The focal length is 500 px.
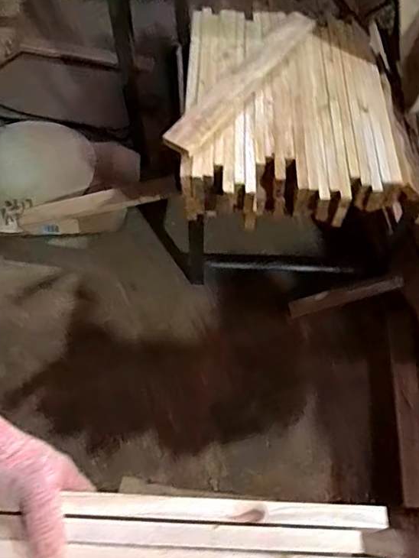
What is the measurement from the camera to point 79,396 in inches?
50.58

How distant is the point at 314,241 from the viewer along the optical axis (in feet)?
4.446

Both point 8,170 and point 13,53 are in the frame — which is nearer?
point 8,170

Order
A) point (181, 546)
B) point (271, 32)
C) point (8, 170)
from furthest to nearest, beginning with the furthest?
point (8, 170), point (271, 32), point (181, 546)

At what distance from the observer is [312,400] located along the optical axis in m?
1.217

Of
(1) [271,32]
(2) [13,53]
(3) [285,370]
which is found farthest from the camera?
(2) [13,53]

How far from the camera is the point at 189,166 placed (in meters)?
0.892

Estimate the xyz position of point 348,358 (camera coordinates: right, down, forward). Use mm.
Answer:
(351, 202, 1246)

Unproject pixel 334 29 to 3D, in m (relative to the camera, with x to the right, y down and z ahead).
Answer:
(0.271, -0.538, 1.076)

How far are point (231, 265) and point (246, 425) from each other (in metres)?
0.420

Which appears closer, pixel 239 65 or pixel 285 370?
pixel 239 65

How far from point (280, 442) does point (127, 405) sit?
391 mm

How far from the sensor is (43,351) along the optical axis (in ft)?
4.421

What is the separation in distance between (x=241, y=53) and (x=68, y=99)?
989 millimetres

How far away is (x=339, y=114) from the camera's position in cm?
96.8

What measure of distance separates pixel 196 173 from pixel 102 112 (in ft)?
3.437

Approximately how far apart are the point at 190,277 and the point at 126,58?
27.32 inches

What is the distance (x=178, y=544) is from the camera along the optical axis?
1.441 ft

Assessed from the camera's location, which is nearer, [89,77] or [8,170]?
[8,170]

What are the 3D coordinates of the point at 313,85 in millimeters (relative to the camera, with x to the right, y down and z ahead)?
(211, -388, 1004)

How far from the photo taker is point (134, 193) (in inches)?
51.48

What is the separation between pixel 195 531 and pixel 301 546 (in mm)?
96

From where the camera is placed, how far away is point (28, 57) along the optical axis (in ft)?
5.976
